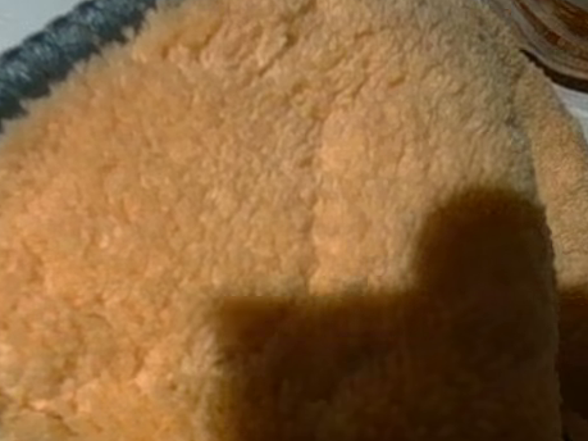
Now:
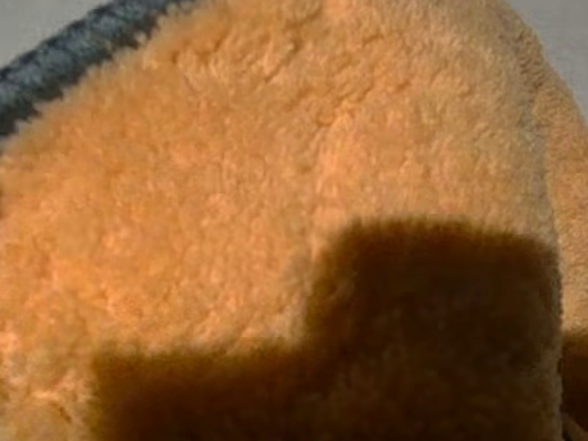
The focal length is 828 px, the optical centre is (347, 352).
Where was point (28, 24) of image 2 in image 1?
out of view
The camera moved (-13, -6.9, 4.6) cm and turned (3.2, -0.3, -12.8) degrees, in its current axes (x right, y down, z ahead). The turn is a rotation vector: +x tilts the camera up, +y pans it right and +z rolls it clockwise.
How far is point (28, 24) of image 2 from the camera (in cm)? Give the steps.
Match in image 1: out of view, so can't triangulate
Depth by eye ≈ 18.9 cm
